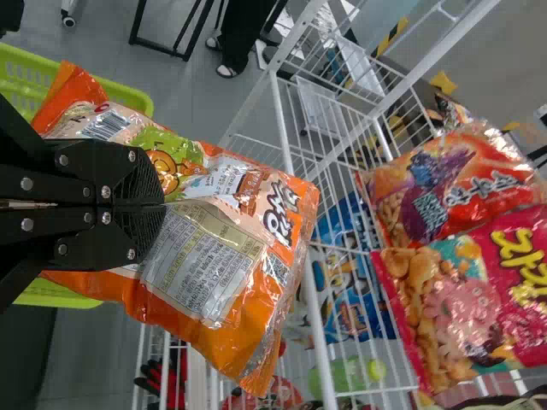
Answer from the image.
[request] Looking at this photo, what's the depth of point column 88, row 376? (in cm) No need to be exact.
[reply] ~98 centimetres.
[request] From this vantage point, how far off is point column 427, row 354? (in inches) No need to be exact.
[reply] ~15 inches.
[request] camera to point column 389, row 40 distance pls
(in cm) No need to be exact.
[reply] ~224 centimetres.
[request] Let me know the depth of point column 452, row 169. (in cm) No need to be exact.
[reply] ~47 centimetres.
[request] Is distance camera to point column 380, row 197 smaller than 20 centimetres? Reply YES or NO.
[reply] NO.
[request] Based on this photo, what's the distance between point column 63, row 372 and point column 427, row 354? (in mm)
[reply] ~1021 millimetres.
